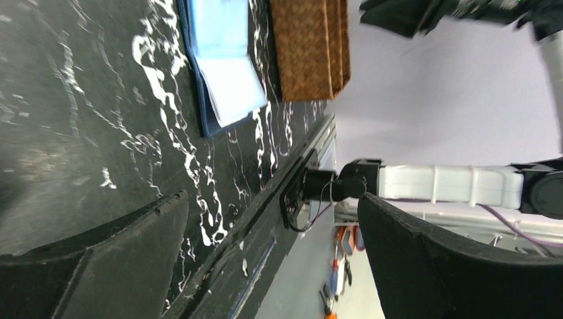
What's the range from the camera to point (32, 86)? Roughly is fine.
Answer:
Approximately 15 cm
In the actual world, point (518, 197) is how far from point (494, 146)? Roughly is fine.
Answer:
Approximately 34 cm
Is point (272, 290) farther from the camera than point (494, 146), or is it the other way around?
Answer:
Point (494, 146)
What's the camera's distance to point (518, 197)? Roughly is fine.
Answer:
Approximately 39 cm
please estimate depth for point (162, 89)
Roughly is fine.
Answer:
Approximately 23 cm
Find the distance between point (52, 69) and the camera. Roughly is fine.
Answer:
Approximately 16 cm
